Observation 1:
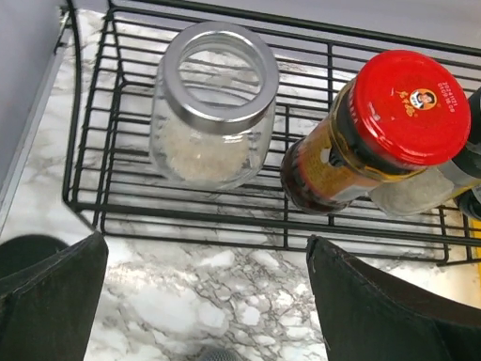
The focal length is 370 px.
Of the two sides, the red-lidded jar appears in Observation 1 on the right.
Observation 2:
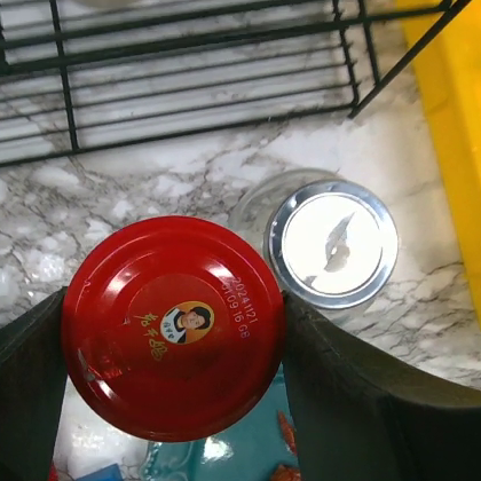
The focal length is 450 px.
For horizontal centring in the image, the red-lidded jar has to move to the right.
